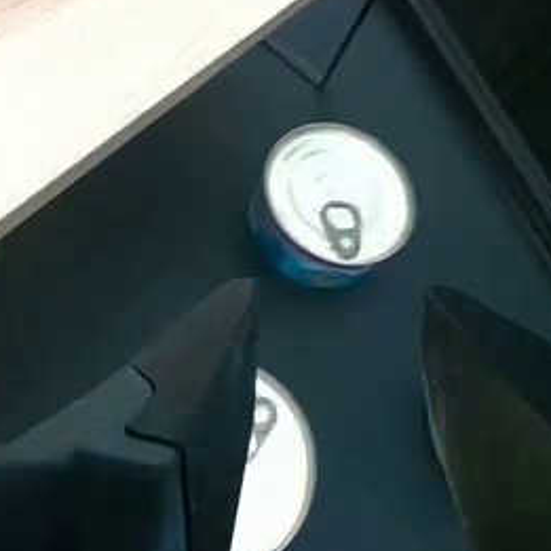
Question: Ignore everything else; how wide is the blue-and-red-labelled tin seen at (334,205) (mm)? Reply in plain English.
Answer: Close to 91 mm.

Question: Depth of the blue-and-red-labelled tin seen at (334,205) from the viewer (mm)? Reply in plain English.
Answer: I'd say 364 mm.

